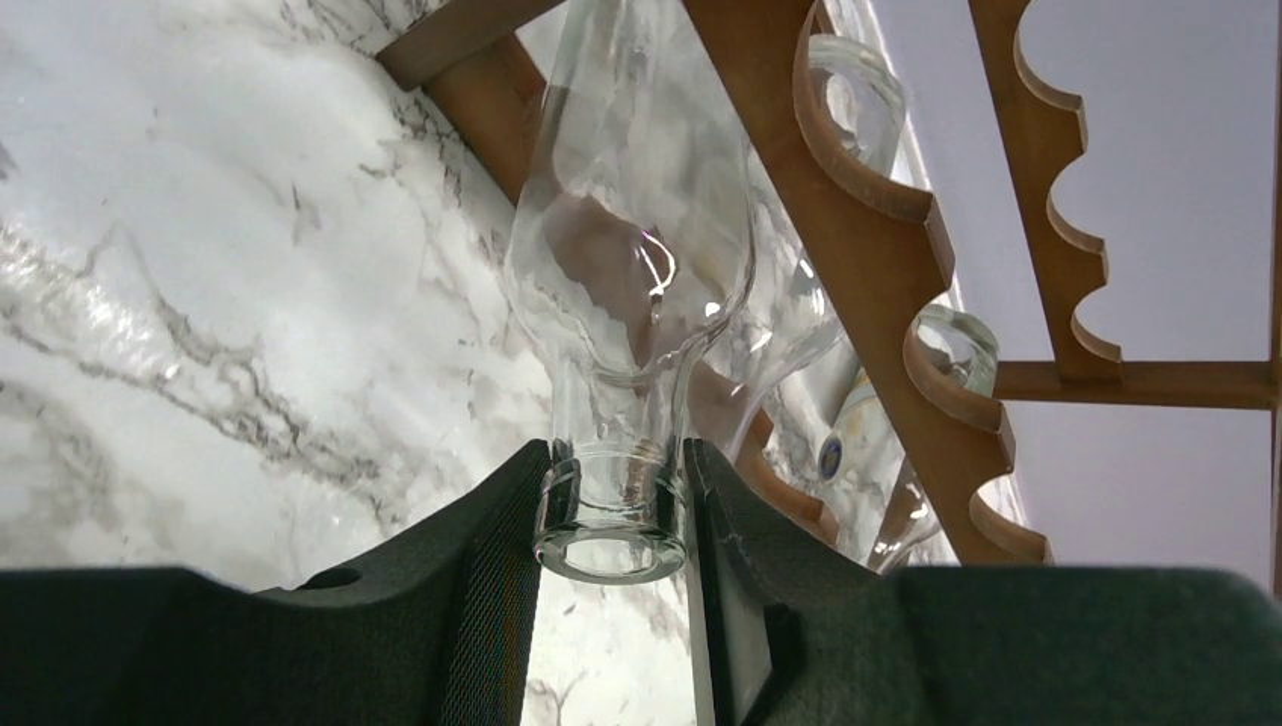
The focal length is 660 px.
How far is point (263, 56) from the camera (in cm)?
19.6
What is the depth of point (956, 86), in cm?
53.3
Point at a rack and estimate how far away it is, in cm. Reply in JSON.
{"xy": [460, 56], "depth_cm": 20.2}
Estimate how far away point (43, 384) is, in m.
0.161
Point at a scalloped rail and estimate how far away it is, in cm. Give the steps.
Location: (870, 223)
Endpoints: (831, 298), (946, 241)
Span in pixels = sqrt((946 - 831)**2 + (298 - 241)**2) = 128 px
Physical span ~ 3.8 cm
Distance from the camera = focal length * physical span / span in pixels = 660 * 3.8 / 128 = 19.6 cm
